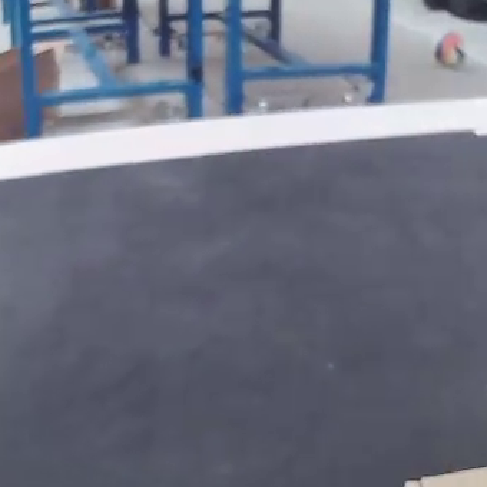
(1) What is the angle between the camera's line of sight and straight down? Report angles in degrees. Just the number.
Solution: 63
